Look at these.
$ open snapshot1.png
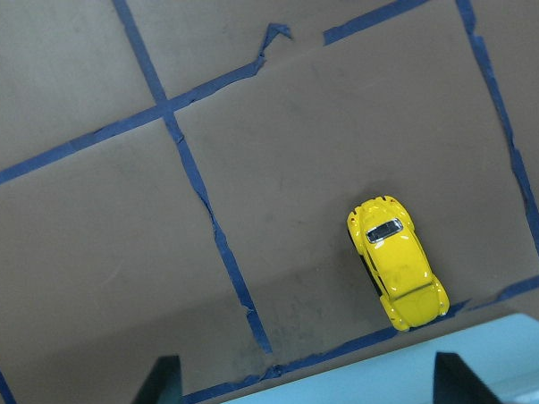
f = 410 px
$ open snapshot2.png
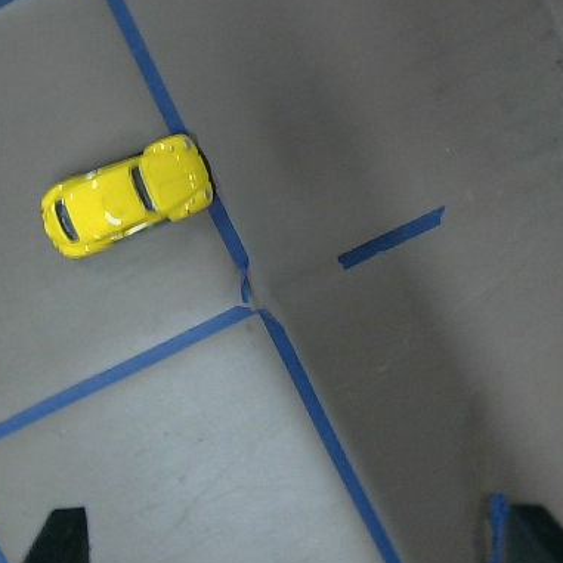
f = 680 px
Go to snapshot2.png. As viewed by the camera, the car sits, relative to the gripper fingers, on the left.
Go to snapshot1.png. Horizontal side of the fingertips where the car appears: right
